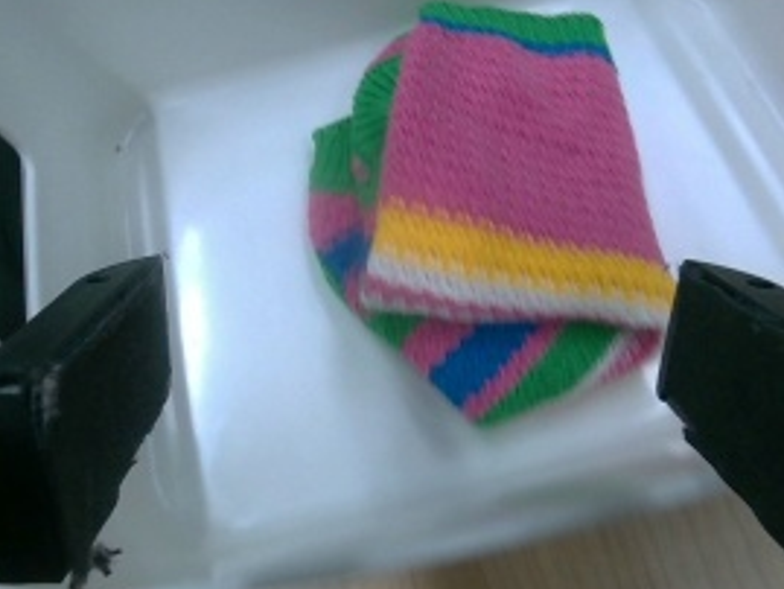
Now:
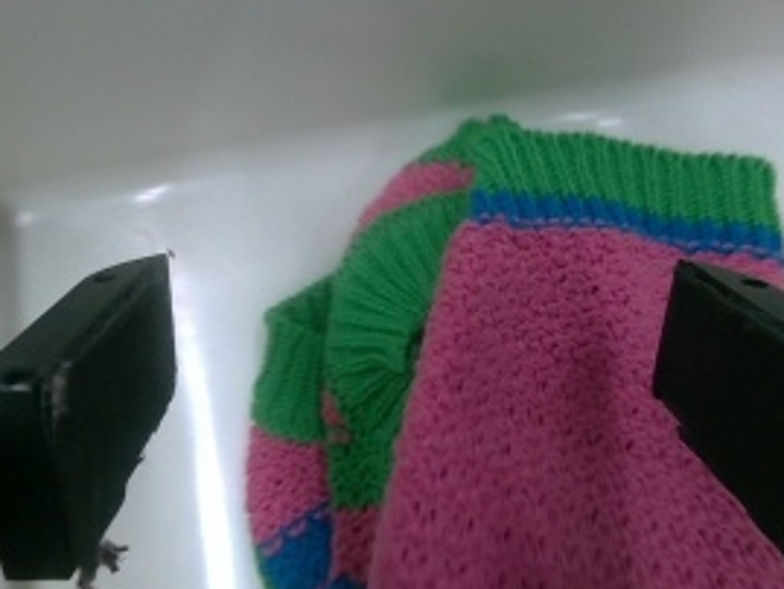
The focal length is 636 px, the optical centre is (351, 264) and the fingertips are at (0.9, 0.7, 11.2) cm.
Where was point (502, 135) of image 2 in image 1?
[438, 4]
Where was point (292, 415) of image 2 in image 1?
[334, 178]
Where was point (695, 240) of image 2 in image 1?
[554, 52]
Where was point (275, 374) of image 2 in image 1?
[322, 161]
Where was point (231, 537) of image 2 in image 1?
[302, 251]
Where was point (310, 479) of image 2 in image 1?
[347, 211]
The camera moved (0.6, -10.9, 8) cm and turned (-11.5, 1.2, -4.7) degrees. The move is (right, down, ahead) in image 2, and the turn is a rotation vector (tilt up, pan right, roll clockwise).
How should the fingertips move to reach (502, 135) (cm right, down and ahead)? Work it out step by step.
Match in image 1: (438, 4)
Lens distortion: small
Without the rotation = (438, 4) rotated by (11.5, -1.2, 4.7) degrees = (462, -151)
Disparity in y = -151 - 135 = -286 px
Pixels from centre = -151 - 264 = -415 px
Depth = (focal length * move down - pixels from centre * move ahead) / disparity = (636 * (-10.9) - (-415) * 8) / (-286) = (-6932.4 - (-3320)) / (-286) = -3612.4 / (-286) = 12.6 cm
Right of the camera = (x - centre x) * depth / focal length = (502 - 351) * 12.6 / 636 = 3.0 cm
Down from the camera = (y - centre y) * depth / focal length = (135 - 264) * 12.6 / 636 = -2.6 cm
Offset = (right, down, depth) - fingertips = (3.0, -2.6, 12.6) - (0.9, 0.7, 11.2) = (2.1, -3.3, 1.4) cm
If I closed now, would that point be between the fingertips? no
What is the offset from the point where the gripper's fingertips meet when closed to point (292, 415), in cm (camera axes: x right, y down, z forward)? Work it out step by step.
Match in image 1: (334, 178)
Lens distortion: small
Without the rotation = (334, 178) rotated by (11.5, -1.2, 4.7) degrees = (332, 41)
Disparity in y = 41 - 415 = -374 px
Pixels from centre = 41 - 264 = -223 px
Depth = (focal length * move down - pixels from centre * move ahead) / disparity = (636 * (-10.9) - (-223) * 8) / (-374) = (-6932.4 - (-1784)) / (-374) = -5148.4 / (-374) = 13.8 cm
Right of the camera = (x - centre x) * depth / focal length = (292 - 351) * 13.8 / 636 = -1.3 cm
Down from the camera = (y - centre y) * depth / focal length = (415 - 264) * 13.8 / 636 = 3.3 cm
Offset = (right, down, depth) - fingertips = (-1.3, 3.3, 13.8) - (0.9, 0.7, 11.2) = (-2.2, 2.6, 2.6) cm
If I closed now, would that point be between the fingertips? no
